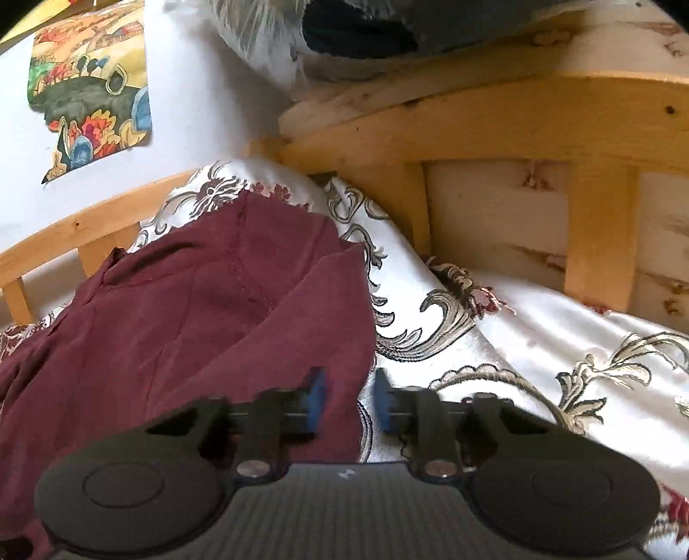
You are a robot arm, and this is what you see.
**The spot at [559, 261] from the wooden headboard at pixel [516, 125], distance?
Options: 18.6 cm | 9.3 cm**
9.3 cm

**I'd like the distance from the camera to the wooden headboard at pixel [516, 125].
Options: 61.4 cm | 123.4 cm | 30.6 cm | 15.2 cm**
15.2 cm

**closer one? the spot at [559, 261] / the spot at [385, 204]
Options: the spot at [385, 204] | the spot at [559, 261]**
the spot at [559, 261]

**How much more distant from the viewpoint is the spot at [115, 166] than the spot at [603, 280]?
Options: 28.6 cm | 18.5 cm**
28.6 cm

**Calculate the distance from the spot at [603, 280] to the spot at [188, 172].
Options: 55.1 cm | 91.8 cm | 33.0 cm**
55.1 cm

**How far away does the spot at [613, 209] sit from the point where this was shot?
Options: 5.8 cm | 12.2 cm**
12.2 cm

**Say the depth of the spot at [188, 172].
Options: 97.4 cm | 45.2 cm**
45.2 cm

